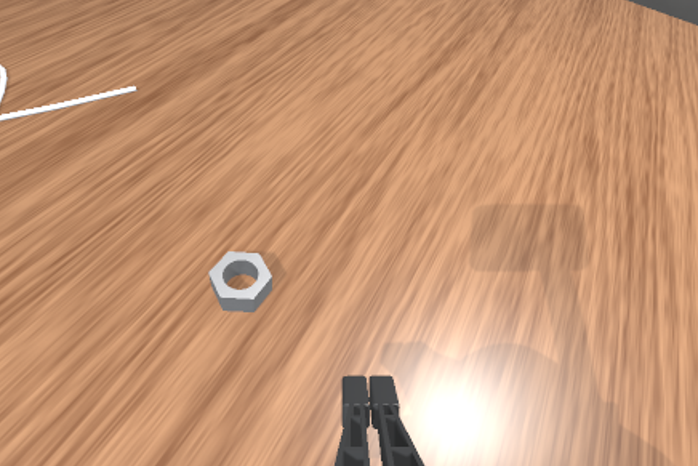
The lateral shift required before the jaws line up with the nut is 75 mm left.
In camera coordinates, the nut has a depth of 255 mm.
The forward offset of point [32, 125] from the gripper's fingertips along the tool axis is 162 mm.
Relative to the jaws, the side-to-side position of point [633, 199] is 251 mm right.
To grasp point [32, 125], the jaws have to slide left.
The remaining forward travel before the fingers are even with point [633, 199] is 207 mm.
